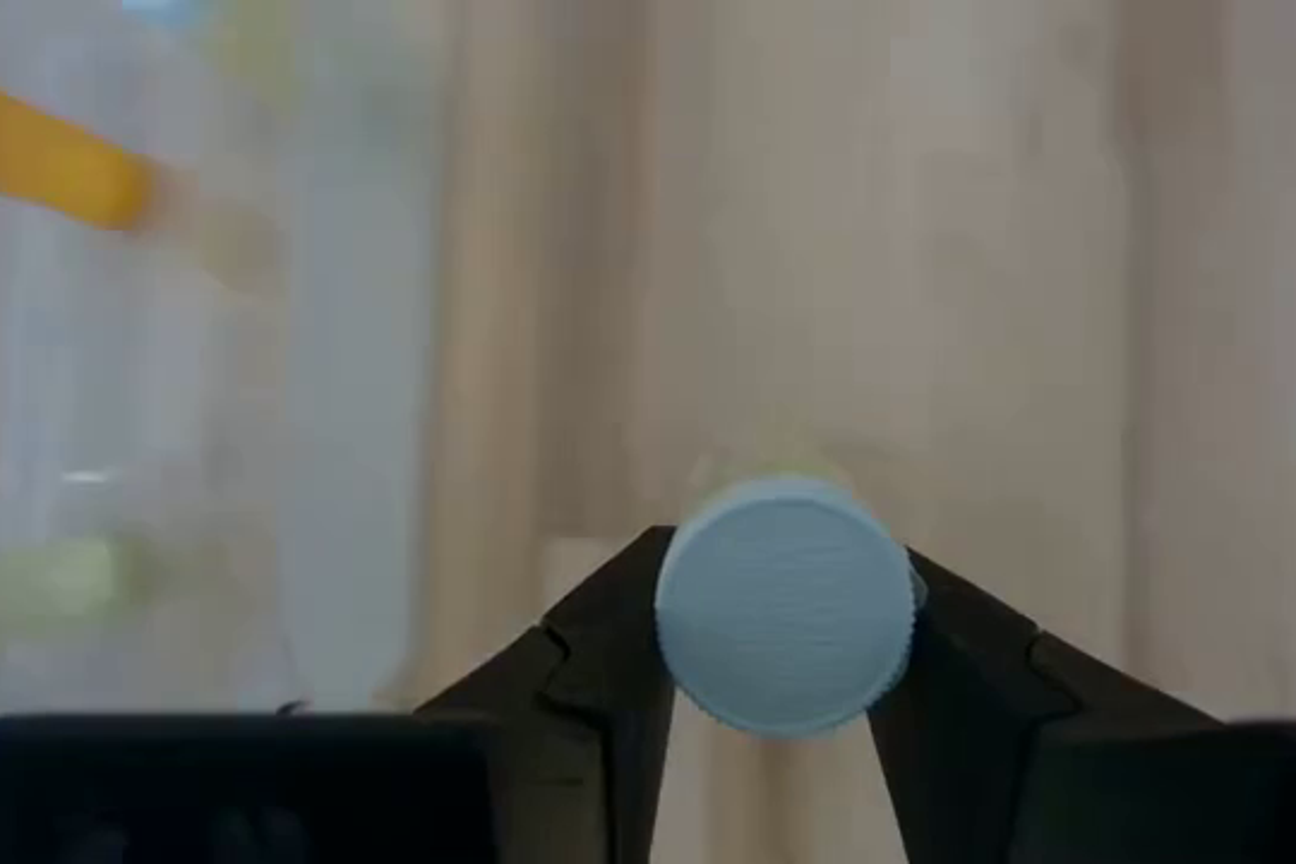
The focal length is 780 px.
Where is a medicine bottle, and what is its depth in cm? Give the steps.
Pixel: (786, 598)
Endpoints: (670, 545), (908, 647)
Size in the image = sqrt((908 - 670)**2 + (647 - 545)**2) = 259 px
True size ~ 2.6 cm
Depth = focal length * true size / size in the image = 780 * 2.6 / 259 = 7.8 cm
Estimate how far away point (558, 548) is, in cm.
20.6
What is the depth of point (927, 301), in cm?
20.2
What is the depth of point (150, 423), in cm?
22.1
